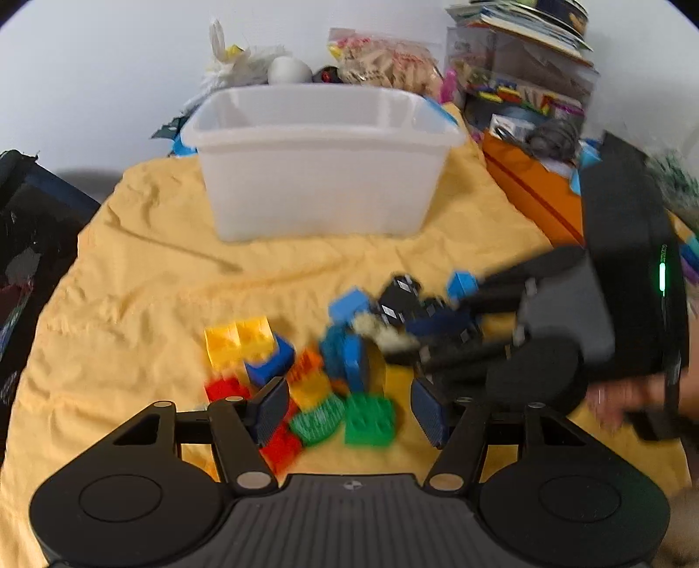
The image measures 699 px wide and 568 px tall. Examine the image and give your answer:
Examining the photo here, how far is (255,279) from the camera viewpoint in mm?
267

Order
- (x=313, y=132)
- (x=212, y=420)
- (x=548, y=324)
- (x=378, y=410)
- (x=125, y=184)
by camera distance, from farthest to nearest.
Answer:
(x=125, y=184) → (x=313, y=132) → (x=378, y=410) → (x=548, y=324) → (x=212, y=420)

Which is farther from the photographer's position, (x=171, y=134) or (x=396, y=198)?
(x=171, y=134)

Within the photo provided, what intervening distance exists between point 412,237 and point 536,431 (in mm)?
311

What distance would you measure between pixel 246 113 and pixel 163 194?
15.0 centimetres

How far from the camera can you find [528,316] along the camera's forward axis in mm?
142

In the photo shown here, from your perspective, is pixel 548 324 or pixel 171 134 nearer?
pixel 548 324

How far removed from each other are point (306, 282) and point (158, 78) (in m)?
0.696

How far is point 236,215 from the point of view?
0.986 ft

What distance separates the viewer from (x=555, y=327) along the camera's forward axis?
4.95 inches

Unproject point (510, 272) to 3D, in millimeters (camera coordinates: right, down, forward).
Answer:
(98, -24, 180)

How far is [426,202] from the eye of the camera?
322 mm

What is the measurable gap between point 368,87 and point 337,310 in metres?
0.299

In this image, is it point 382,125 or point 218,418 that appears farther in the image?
point 382,125

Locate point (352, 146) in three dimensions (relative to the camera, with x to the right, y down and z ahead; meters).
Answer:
(0.003, -0.143, 0.255)

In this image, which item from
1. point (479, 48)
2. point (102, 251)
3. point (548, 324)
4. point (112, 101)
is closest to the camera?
point (548, 324)

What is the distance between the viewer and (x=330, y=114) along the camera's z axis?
35.9 cm

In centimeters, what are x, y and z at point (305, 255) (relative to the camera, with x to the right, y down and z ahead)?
(-4.3, -5.6, 31.7)

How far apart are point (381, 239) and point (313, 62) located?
55.3 centimetres

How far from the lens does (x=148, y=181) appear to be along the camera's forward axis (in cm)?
36.0

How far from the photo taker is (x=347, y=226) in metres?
0.334

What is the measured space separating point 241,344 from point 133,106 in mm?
762

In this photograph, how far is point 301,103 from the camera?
13.50 inches
